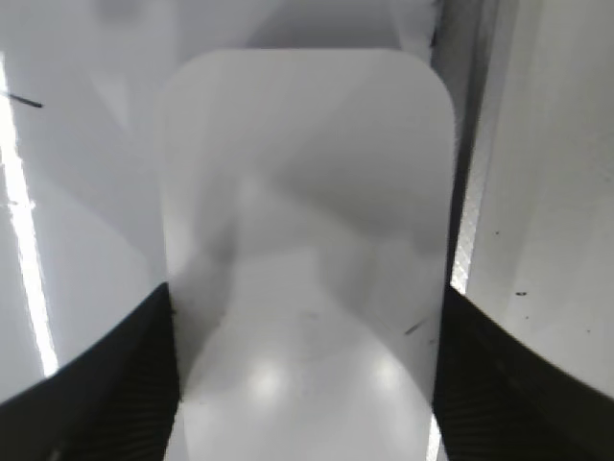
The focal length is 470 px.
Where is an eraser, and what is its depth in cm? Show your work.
Pixel: (308, 192)
Edges: (166, 254), (445, 254)
Apparent span = 445 - 166 = 279 px
Real span ≈ 6.0 cm
Depth = focal length · real span / apparent span = 470 · 6.0 / 279 = 10.1 cm
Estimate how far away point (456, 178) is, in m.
0.13
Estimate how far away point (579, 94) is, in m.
0.12
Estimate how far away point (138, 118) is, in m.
0.12
